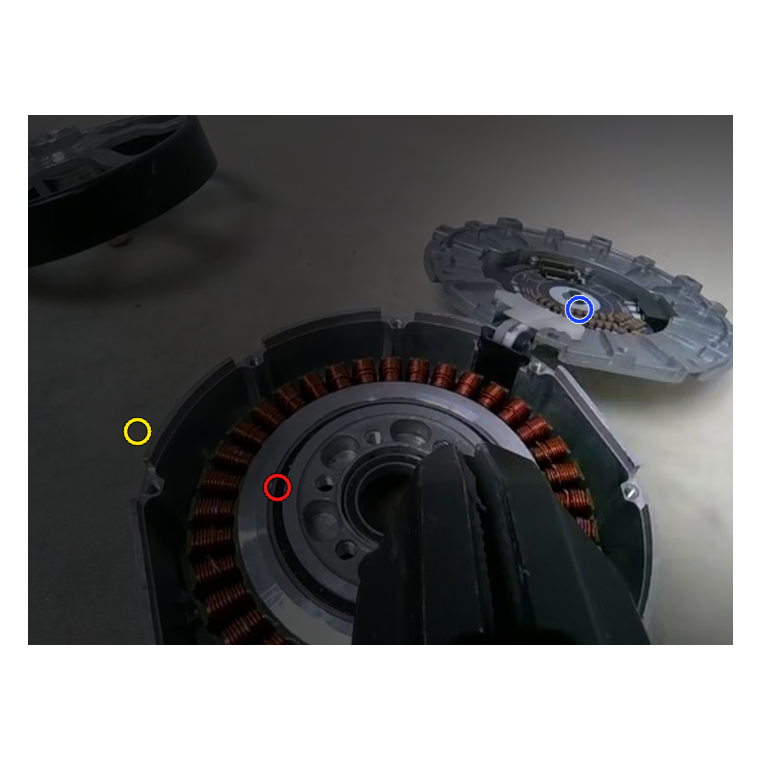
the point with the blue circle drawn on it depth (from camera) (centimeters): 15.3
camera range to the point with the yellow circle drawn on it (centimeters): 13.7
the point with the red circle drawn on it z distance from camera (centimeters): 10.1
